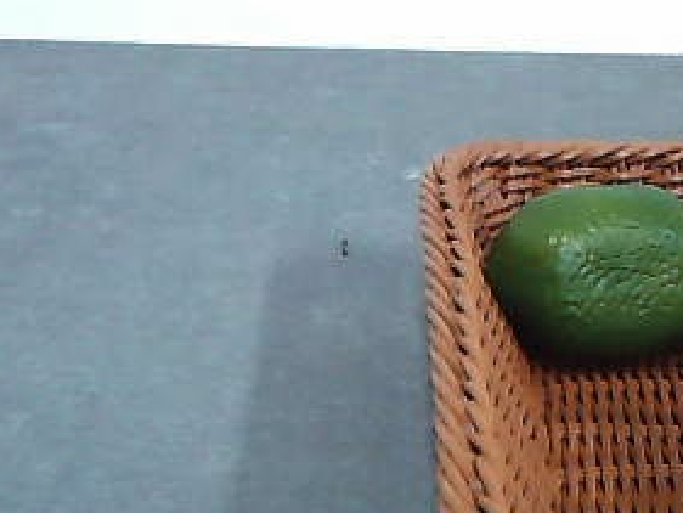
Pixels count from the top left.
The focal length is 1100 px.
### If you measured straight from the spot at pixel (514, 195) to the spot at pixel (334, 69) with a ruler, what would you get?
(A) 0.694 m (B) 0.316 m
B

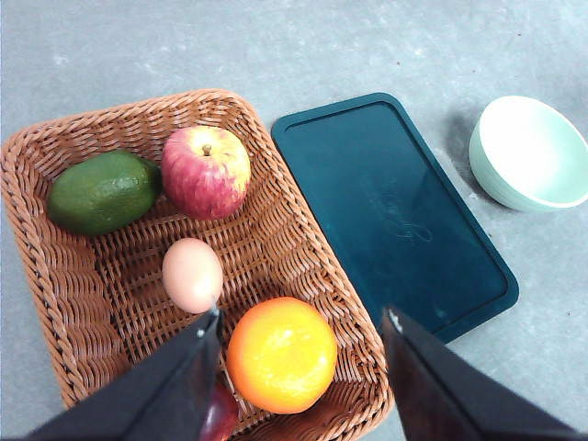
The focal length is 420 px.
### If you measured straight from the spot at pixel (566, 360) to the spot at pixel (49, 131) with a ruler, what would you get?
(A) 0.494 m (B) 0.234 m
A

